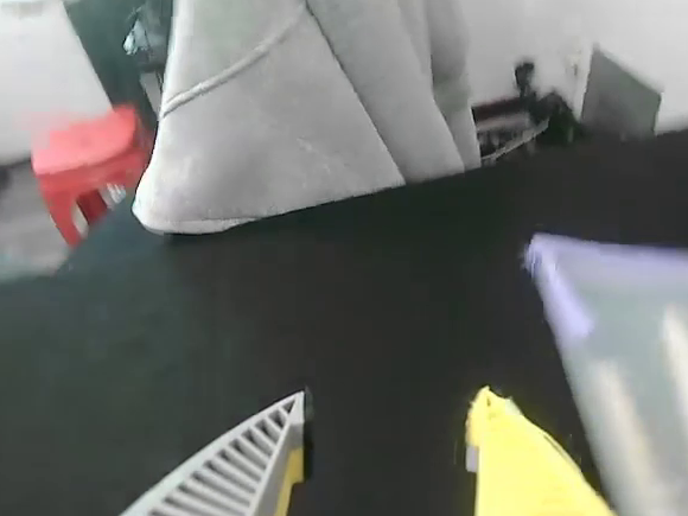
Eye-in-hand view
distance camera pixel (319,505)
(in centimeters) approximately 25.9 cm
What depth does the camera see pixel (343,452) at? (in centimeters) approximately 27.4 cm
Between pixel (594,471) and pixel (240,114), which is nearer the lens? pixel (594,471)
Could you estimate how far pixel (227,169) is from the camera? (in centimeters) approximately 38.7 cm
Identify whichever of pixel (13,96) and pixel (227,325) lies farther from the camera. pixel (13,96)
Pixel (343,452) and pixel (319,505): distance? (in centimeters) approximately 2.7 cm
